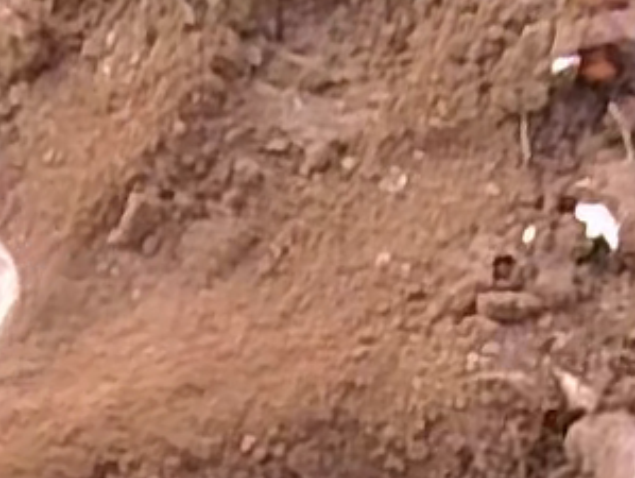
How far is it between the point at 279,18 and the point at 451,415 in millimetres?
270

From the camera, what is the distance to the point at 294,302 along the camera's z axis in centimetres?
64.1

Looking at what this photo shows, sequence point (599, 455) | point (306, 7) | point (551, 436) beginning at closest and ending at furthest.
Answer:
point (599, 455)
point (551, 436)
point (306, 7)

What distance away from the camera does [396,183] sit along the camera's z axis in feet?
2.154

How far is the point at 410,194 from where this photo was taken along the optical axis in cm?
65.2

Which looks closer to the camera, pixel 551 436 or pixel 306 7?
pixel 551 436

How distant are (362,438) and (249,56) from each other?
238 mm

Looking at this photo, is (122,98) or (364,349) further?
(122,98)

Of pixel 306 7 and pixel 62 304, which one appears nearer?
pixel 62 304

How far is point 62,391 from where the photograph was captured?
23.75 inches

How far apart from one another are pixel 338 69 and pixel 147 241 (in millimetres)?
141

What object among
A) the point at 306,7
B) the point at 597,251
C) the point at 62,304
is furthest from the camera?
the point at 306,7

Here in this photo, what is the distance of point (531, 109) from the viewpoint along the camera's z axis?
0.632m

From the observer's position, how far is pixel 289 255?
0.664m

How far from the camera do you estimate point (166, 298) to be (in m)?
0.662

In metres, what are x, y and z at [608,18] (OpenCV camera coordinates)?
(0.140, -0.106, 0.637)

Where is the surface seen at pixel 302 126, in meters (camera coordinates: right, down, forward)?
(-0.007, -0.058, 0.693)

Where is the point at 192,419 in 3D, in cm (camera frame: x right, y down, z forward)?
(-5.2, 7.5, 56.0)

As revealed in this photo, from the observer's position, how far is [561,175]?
2.092 feet

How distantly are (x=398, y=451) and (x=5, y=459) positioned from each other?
16.1 cm

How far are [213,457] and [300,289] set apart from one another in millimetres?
121

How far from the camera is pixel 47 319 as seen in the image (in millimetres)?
663

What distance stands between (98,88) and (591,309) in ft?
1.129
